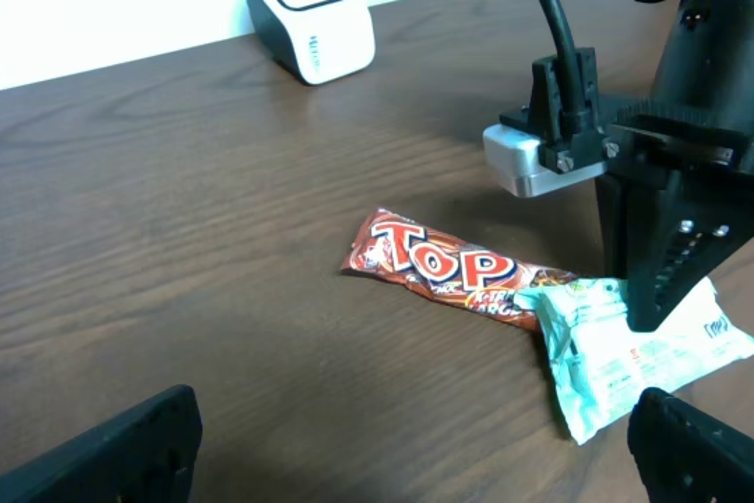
(1) The red Top chocolate bar at pixel column 469, row 278 right of the gripper?
[a] No
[b] Yes
Solution: [b]
